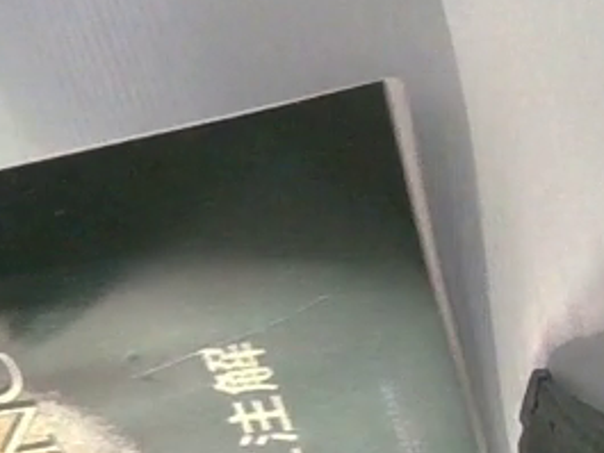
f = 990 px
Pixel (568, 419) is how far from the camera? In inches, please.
5 in
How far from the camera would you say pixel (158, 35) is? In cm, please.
18 cm
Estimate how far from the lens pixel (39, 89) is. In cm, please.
21 cm
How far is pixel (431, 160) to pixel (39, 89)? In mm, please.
102 mm
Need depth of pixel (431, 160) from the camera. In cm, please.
14 cm
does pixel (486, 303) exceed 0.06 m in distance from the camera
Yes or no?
yes
